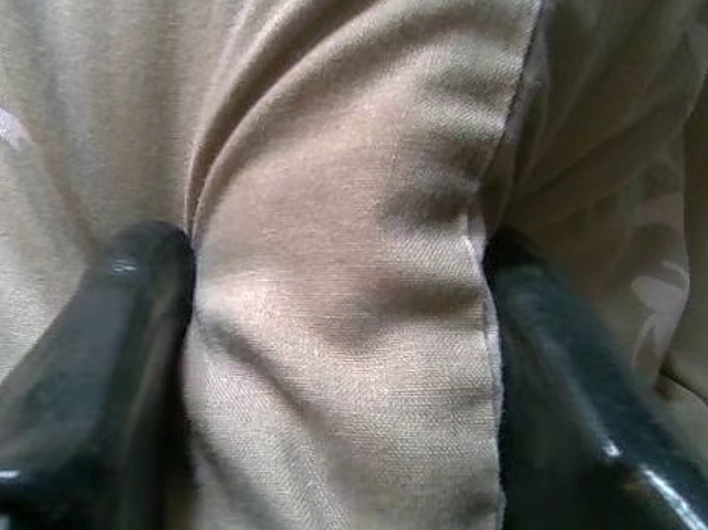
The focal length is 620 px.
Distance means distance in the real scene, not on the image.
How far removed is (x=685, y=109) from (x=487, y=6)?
0.06 m

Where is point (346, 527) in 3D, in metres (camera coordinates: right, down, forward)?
(-0.001, 0.029, 0.067)

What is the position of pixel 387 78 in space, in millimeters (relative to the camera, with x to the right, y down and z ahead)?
(4, -21, 69)

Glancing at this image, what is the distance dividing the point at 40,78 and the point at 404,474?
3.01 inches

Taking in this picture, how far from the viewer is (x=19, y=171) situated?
0.294 feet

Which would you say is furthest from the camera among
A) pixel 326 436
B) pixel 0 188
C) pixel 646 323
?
pixel 646 323

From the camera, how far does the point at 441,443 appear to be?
6.6 centimetres

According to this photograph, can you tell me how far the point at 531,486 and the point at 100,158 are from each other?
0.07 metres

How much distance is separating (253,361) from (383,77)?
0.04 m

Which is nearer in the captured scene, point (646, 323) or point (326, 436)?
point (326, 436)

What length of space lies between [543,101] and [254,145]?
36 mm

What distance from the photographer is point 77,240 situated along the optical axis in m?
0.09

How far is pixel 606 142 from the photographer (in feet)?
0.33

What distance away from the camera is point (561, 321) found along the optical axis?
67 mm

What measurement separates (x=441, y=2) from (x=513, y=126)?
16mm

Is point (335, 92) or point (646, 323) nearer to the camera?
point (335, 92)

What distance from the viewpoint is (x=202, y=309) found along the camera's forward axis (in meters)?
0.08

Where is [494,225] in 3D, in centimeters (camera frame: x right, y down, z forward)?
(1.7, -0.5, 7.7)

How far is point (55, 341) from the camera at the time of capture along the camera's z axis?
0.07 m

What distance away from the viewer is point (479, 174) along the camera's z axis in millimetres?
71

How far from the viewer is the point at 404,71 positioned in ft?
0.23

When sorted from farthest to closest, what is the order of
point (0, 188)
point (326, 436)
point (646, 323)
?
point (646, 323) → point (0, 188) → point (326, 436)
